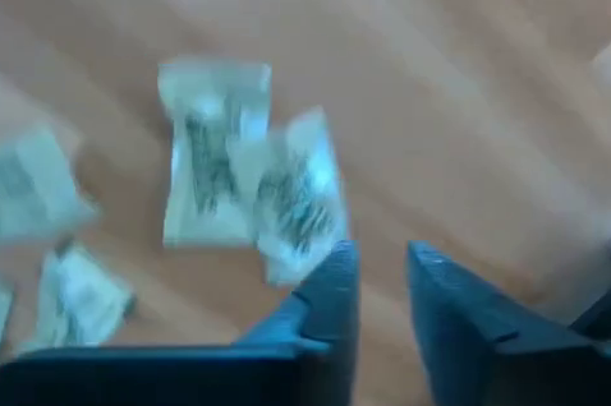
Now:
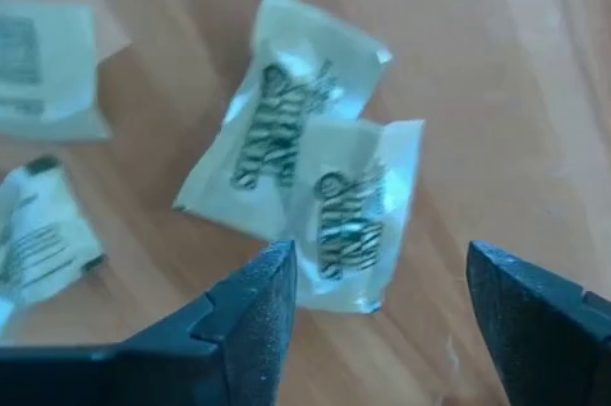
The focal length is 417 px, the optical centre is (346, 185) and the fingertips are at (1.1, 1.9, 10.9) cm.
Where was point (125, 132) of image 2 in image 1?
[109, 204]
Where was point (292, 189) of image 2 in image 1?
[242, 201]
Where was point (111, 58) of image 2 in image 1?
[77, 154]
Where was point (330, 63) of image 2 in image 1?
[231, 93]
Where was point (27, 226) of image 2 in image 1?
[72, 295]
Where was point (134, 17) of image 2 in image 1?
[78, 116]
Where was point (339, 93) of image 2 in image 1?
[246, 113]
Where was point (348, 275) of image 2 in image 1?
[315, 245]
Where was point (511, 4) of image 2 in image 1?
out of view
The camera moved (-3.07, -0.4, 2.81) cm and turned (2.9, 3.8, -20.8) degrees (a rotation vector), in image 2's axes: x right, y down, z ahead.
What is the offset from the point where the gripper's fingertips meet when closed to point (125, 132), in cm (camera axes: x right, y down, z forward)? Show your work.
In image 1: (109, 204)
Lens distortion: small
With the camera's turn undone = (109, 204) rotated by (-2.9, -3.8, 20.8) degrees = (77, 132)
Disparity in x = 77 - 125 = -48 px
Pixels from centre = 77 - 346 = -269 px
Depth = (focal length * move right - pixels from centre * move ahead) / disparity = (417 * (-3.07) - (-269) * 2.81) / (-48) = (-1280.19 - (-755.89)) / (-48) = -524.3 / (-48) = 10.9 cm
Right of the camera = (x - centre x) * depth / focal length = (125 - 346) * 10.9 / 417 = -5.8 cm
Down from the camera = (y - centre y) * depth / focal length = (132 - 185) * 10.9 / 417 = -1.4 cm
From the fingertips = (right, down, depth) - fingertips = (-5.8, -1.4, 10.9) - (1.1, 1.9, 10.9) = (-6.9, -3.3, 0.0) cm
Would closing now pinch that exact spot? no
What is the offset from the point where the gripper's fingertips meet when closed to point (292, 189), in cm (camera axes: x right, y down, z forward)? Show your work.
In image 1: (242, 201)
Lens distortion: small
With the camera's turn undone = (242, 201) rotated by (-2.9, -3.8, 20.8) degrees = (210, 178)
Disparity in x = 210 - 292 = -82 px
Pixels from centre = 210 - 346 = -136 px
Depth = (focal length * move right - pixels from centre * move ahead) / disparity = (417 * (-3.07) - (-136) * 2.81) / (-82) = (-1280.19 - (-382.16)) / (-82) = -898.03 / (-82) = 11.0 cm
Right of the camera = (x - centre x) * depth / focal length = (292 - 346) * 11.0 / 417 = -1.4 cm
Down from the camera = (y - centre y) * depth / focal length = (189 - 185) * 11.0 / 417 = 0.1 cm
From the fingertips = (right, down, depth) - fingertips = (-1.4, 0.1, 11.0) - (1.1, 1.9, 10.9) = (-2.5, -1.8, 0.1) cm
Would closing now pinch that exact spot? maybe
